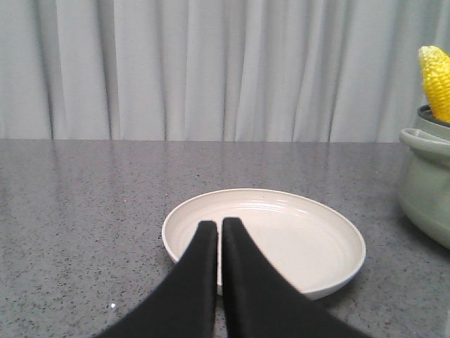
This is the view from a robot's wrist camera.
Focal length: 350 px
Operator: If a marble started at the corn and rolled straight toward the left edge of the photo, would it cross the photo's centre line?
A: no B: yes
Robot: B
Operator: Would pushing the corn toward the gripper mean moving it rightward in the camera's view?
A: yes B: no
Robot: B
